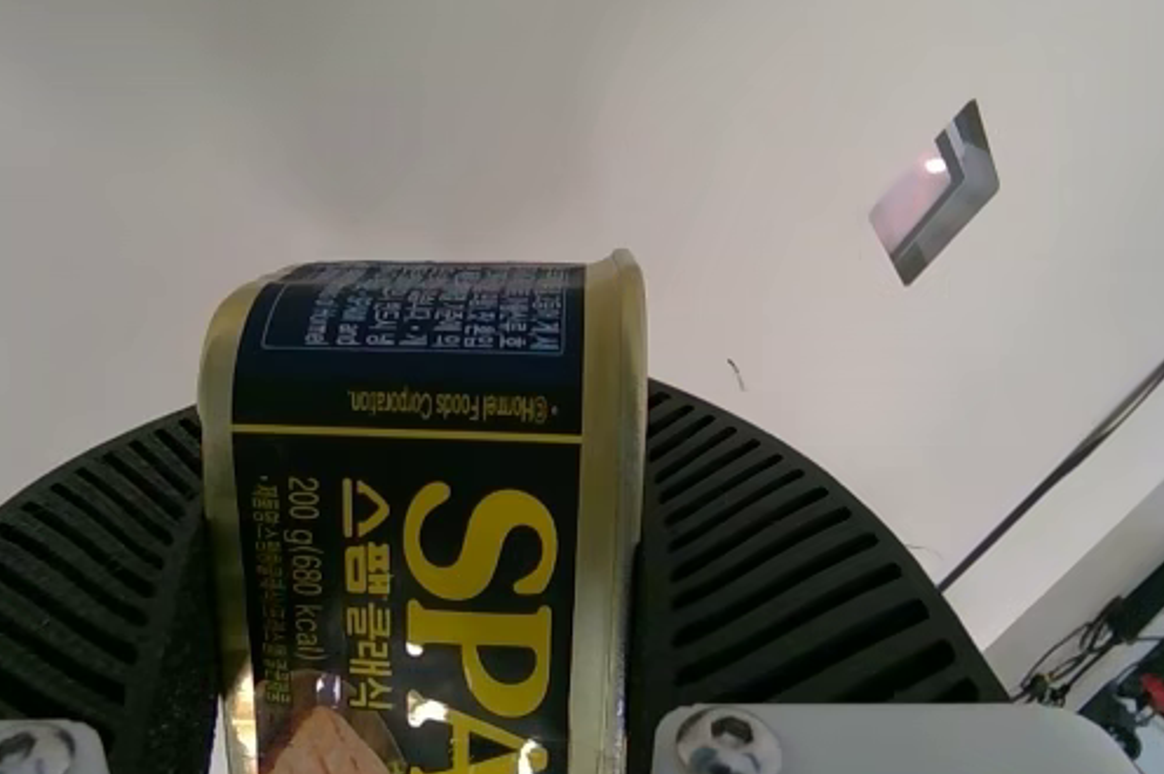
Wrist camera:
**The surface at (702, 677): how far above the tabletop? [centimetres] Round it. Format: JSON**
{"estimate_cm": 14}

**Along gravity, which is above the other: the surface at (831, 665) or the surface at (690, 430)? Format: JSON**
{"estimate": "surface at (831, 665)"}

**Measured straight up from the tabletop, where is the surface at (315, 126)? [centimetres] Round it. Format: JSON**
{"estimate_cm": 0}

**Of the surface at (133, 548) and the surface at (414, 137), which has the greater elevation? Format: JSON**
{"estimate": "surface at (133, 548)"}

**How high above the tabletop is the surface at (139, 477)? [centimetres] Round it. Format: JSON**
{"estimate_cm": 9}

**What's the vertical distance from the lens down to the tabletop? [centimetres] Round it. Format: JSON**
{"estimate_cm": 17}

